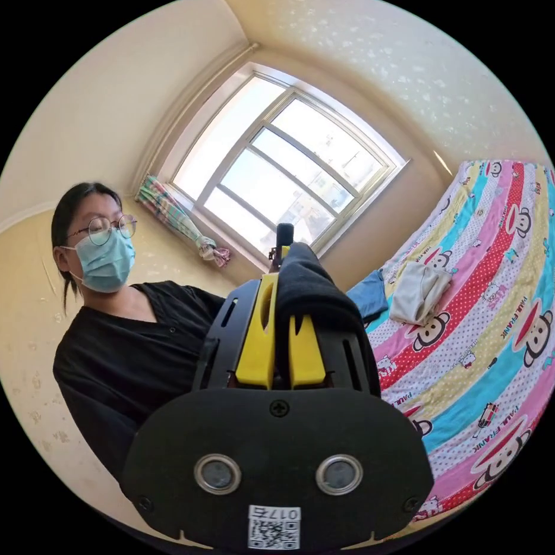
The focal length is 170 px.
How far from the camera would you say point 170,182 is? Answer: 1830 mm
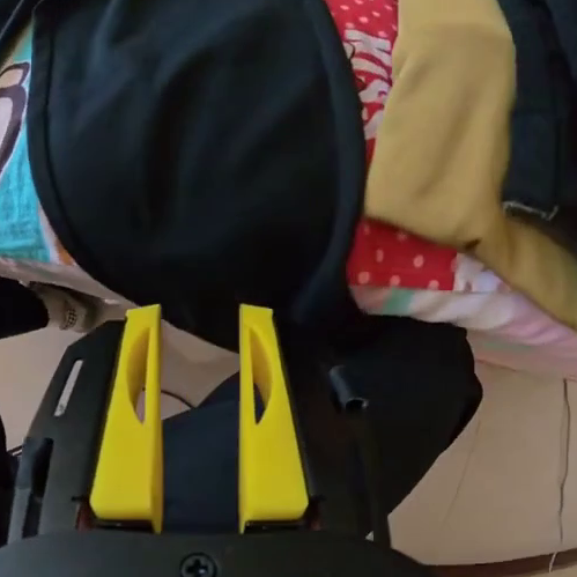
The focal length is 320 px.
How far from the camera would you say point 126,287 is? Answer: 265 mm
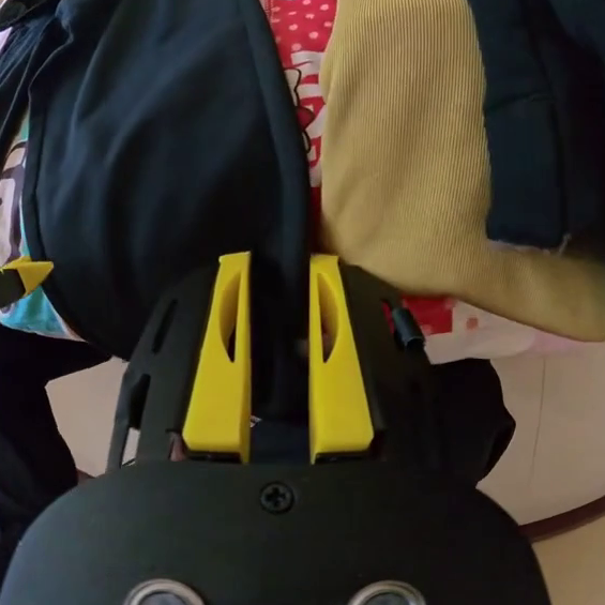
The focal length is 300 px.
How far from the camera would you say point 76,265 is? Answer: 200 mm
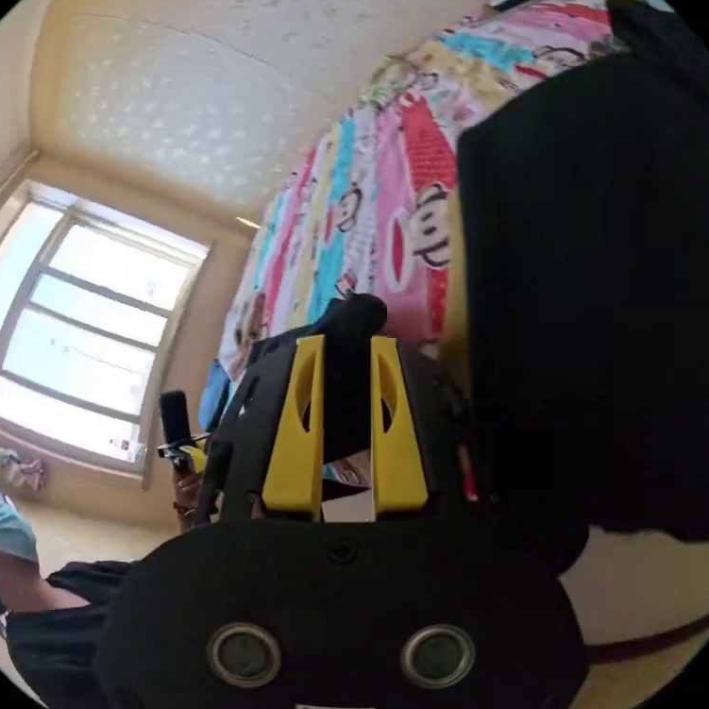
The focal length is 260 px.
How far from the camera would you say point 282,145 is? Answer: 1348 mm
